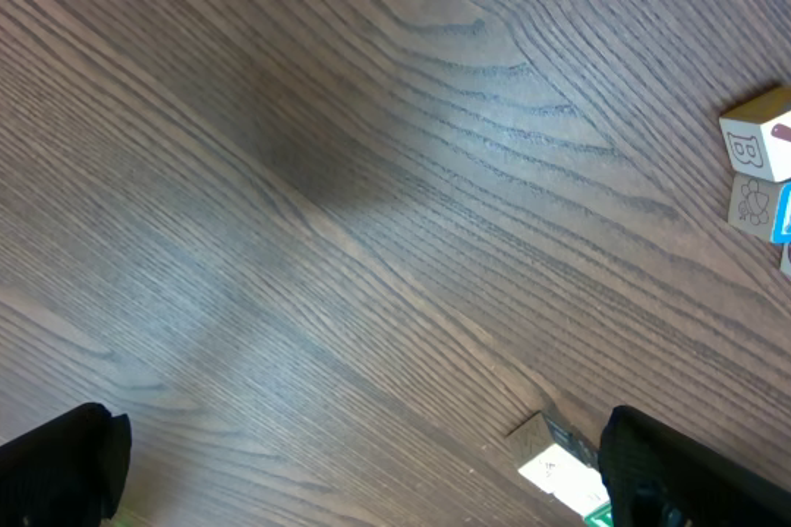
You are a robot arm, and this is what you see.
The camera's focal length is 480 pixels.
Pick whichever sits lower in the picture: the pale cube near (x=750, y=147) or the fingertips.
In the picture, the fingertips appear lower than the pale cube near (x=750, y=147).
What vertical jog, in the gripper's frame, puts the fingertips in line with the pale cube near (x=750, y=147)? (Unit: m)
It's 0.025 m up in the gripper's frame.
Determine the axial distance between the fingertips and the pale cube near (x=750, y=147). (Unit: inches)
That'd be 6.0 in.
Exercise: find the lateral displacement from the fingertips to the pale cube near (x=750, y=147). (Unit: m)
That's 0.189 m to the right.
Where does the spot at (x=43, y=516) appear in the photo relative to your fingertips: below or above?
The spot at (x=43, y=516) appears below the fingertips in the photo.
